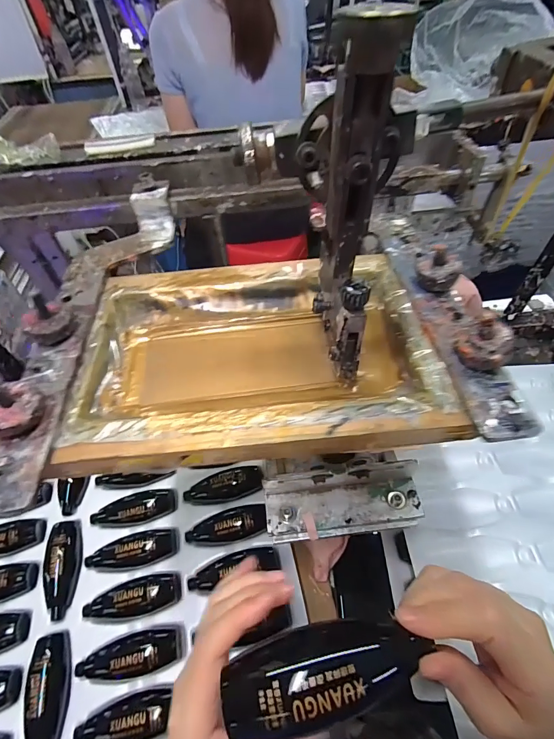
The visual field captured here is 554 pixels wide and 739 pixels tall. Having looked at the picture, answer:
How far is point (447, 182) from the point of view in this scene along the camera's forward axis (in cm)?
34.2

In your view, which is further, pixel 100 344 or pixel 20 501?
pixel 100 344

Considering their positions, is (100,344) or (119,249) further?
(119,249)

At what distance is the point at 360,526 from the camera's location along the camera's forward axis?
321mm

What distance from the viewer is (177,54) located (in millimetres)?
935

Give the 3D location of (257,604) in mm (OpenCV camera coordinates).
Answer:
(-11, 130, 200)

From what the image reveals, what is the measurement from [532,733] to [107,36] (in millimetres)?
2191

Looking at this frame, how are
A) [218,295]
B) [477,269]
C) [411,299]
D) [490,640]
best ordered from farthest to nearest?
1. [477,269]
2. [218,295]
3. [411,299]
4. [490,640]

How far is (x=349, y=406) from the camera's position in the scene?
0.209m

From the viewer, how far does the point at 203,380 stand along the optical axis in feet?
0.848

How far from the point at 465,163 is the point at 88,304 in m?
0.344

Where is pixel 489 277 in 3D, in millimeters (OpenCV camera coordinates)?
(732, -318, 1246)

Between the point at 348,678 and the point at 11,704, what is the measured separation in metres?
0.413

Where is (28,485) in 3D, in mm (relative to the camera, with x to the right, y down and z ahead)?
(-126, 58, 183)

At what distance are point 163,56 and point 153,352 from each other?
1.069 metres

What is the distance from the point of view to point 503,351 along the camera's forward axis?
19.9 centimetres

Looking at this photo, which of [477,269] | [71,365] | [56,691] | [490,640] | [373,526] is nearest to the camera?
[490,640]

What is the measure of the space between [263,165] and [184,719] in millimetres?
288

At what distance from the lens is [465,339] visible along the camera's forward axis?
0.689ft

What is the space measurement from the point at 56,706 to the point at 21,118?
95.09 inches

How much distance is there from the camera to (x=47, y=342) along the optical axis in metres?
0.236

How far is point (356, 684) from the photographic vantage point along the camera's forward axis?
0.517ft

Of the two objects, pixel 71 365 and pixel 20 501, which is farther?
pixel 71 365
